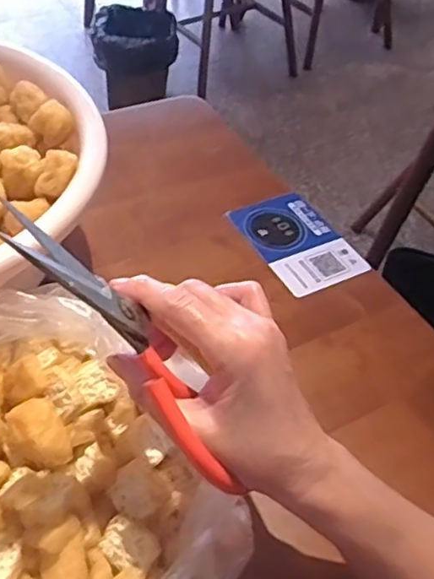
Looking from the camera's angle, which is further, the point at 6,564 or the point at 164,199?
the point at 164,199

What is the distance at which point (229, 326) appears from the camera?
1.065ft

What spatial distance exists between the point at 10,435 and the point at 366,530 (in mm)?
205

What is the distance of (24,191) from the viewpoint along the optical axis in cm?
46.4

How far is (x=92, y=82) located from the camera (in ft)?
7.540

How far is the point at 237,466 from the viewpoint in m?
0.323

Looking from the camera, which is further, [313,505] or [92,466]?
[92,466]

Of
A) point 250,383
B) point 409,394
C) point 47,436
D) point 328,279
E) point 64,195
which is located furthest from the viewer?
point 328,279

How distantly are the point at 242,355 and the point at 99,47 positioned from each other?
194.6 cm

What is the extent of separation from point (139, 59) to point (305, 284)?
1.723m

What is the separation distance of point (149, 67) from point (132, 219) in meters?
1.659

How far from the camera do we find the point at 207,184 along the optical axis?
664 millimetres

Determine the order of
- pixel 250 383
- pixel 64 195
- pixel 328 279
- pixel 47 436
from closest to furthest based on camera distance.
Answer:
pixel 250 383 < pixel 47 436 < pixel 64 195 < pixel 328 279

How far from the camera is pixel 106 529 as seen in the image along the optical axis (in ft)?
1.204

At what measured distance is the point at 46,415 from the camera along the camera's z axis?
14.48 inches

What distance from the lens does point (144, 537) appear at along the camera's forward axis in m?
0.363

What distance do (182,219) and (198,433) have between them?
1.119ft

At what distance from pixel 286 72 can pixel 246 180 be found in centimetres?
206.5

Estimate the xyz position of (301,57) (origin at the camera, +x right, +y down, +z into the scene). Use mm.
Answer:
(353, -968, 2621)

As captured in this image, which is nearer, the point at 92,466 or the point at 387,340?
the point at 92,466

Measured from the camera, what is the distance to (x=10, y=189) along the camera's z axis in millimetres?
458

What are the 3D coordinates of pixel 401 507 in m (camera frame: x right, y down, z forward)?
(0.101, 0.120, 0.359)

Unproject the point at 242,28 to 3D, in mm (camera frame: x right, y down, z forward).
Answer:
(111, -1139, 2716)
